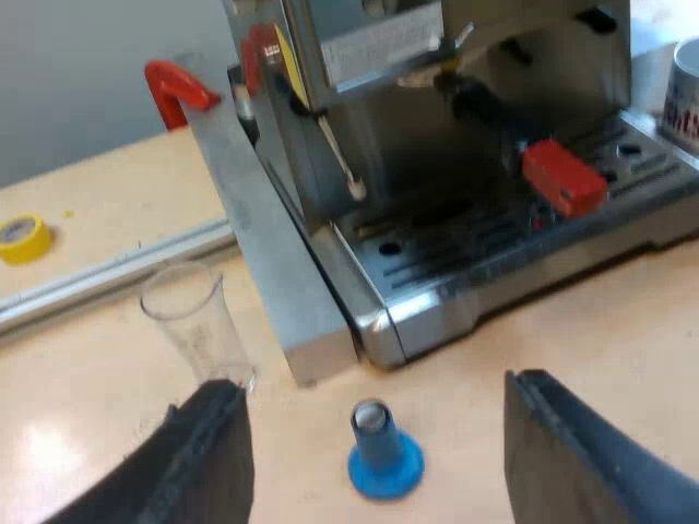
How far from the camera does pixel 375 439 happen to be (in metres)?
0.394

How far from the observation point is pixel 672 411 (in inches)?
17.44

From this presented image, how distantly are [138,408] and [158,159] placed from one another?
36.1 centimetres

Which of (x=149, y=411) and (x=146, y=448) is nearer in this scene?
(x=146, y=448)

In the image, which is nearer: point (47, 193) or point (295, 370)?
point (295, 370)

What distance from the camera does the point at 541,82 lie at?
0.553m

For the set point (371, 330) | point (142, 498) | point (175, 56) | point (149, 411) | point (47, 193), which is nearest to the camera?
point (142, 498)

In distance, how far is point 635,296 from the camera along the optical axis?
1.695 ft

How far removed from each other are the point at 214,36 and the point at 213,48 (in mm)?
24

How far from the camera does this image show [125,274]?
0.605 m

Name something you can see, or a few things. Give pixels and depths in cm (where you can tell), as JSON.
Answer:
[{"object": "blue tamper", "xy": [384, 463], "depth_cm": 41.5}, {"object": "measuring glass", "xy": [198, 320]}]

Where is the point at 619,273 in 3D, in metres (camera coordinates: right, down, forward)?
(0.210, -0.004, 0.535)

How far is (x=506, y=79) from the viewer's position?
538 millimetres

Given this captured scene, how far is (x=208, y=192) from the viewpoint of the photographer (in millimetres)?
718

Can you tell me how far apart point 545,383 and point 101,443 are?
471 mm

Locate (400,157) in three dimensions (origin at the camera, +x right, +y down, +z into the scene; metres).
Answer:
(0.035, -0.100, 0.545)

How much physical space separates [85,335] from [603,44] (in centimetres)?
51.1

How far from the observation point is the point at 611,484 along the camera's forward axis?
0.079 meters
